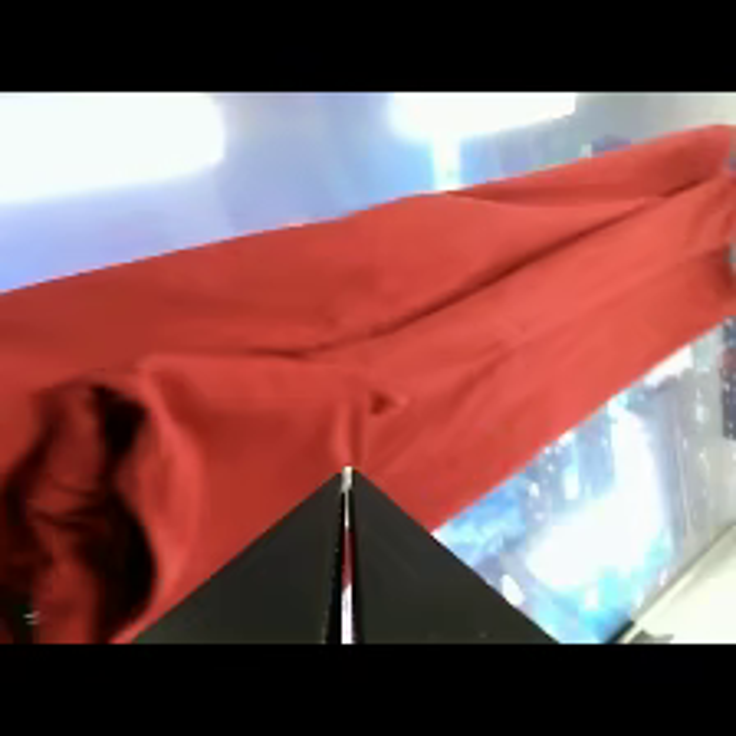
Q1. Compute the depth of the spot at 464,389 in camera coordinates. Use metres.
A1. 0.488

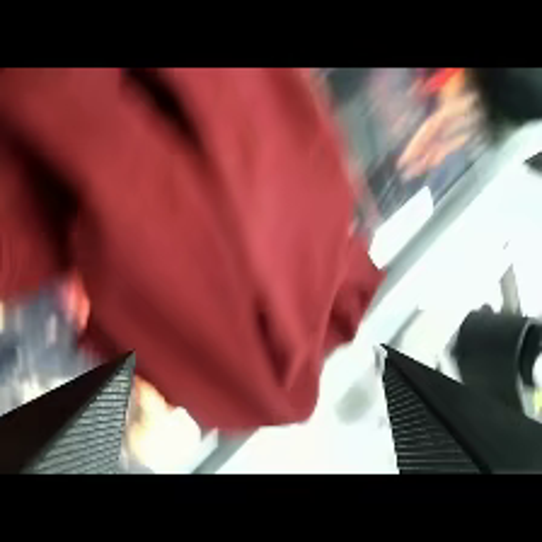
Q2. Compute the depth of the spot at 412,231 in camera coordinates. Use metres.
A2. 0.646

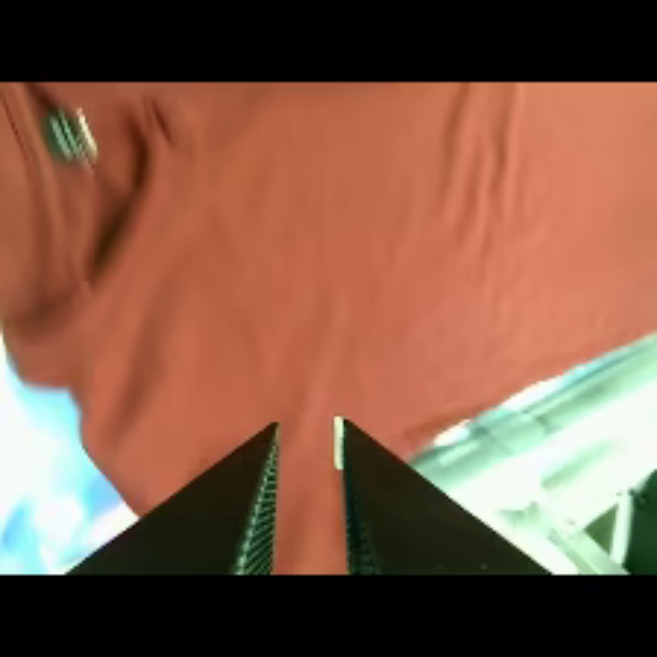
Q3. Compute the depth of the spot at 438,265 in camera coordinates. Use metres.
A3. 0.474

